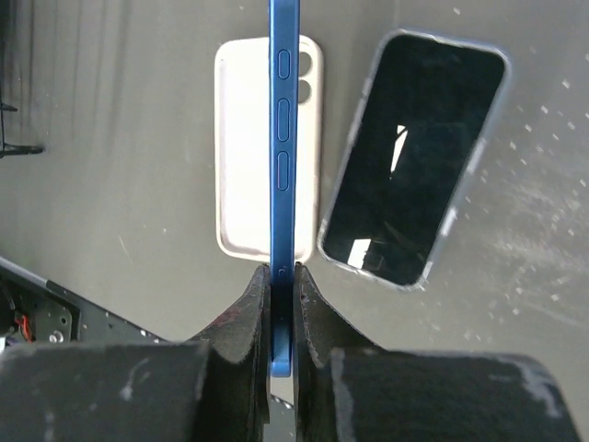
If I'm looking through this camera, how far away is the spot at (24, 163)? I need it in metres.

0.351 metres

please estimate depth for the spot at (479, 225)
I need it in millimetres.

220 millimetres

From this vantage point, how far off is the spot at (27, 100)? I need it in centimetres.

33.4 centimetres

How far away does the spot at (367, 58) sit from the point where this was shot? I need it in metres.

0.225 metres

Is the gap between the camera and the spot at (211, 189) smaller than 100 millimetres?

no

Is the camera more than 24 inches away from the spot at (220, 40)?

no

